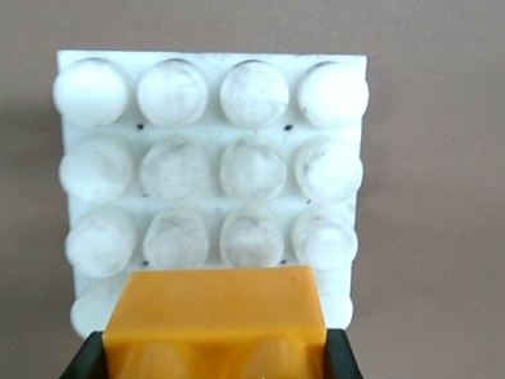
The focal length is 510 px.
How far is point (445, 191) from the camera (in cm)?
23.3
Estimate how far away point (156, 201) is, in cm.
21.7
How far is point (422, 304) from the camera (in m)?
0.247
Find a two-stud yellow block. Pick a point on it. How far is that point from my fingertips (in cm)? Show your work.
Where the fingertips would meet: pixel (219, 351), depth ≈ 16.4 cm
Two-stud yellow block: pixel (204, 344), depth ≈ 13.8 cm
Ahead = object depth - fingertip depth = 13.8 - 16.4 = -2.6 cm
Right of the fingertips ≈ -0.2 cm
Down from the fingertips ≈ -1.2 cm
Total distance = √(ahead² + right² + down²) = √((-2.6)² + (-0.2)² + (-1.2)²) = 2.9 cm
